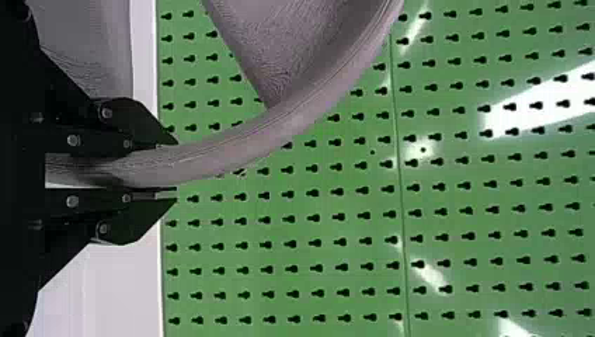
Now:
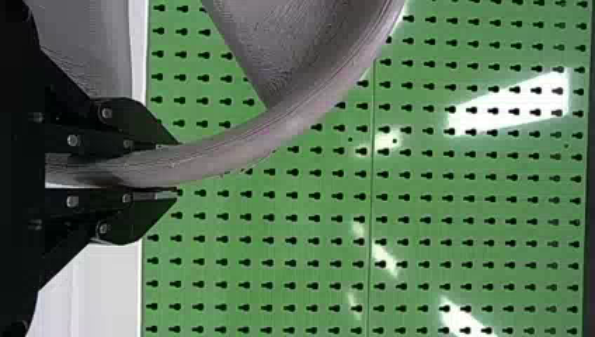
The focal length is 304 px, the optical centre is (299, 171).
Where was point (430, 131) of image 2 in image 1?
[463, 135]
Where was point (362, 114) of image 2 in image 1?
[384, 124]
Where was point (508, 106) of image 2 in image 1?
[555, 98]
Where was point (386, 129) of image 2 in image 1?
[412, 138]
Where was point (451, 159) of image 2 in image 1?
[491, 165]
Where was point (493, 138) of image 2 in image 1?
[540, 136]
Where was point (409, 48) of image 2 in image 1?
[429, 47]
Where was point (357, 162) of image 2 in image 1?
[382, 176]
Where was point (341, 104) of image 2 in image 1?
[359, 115]
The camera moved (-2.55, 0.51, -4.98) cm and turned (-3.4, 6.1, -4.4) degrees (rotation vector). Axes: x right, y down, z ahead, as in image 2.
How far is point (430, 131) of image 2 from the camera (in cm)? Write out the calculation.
Same point in image 1: (463, 135)
Lens distortion: small
With the camera's turn undone = (463, 135) rotated by (3.4, -6.1, 4.4) degrees = (427, 130)
Disparity in x = 427 - 430 = -3 px, too small to triangulate
Depth by eye ≈ 67.7 cm
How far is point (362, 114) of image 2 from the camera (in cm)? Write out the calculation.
Same point in image 1: (384, 124)
Lens distortion: small
With the camera's turn undone = (384, 124) rotated by (3.4, -6.1, 4.4) degrees = (355, 112)
Disparity in x = 355 - 362 = -7 px, too small to triangulate
Depth by eye ≈ 66.5 cm
